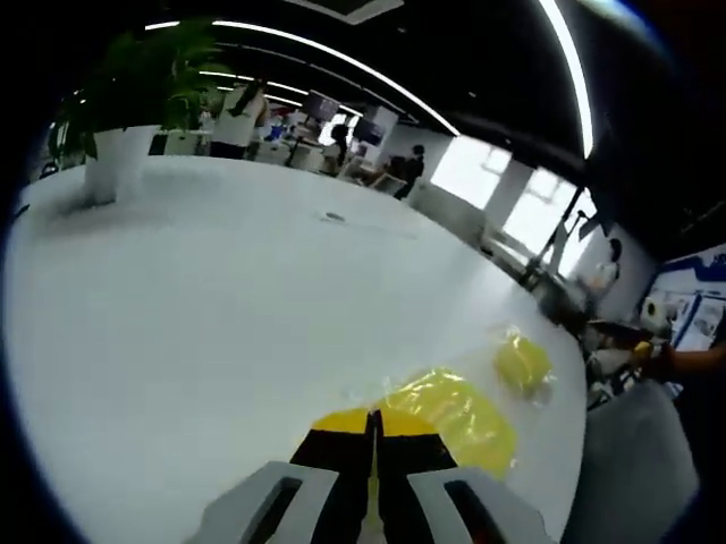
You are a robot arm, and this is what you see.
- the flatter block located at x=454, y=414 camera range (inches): 4.8
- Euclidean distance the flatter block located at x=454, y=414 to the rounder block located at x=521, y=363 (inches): 6.9
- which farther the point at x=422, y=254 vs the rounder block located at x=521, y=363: point at x=422, y=254
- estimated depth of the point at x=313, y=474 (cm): 5.3
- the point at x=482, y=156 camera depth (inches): 159.8
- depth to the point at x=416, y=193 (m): 1.203
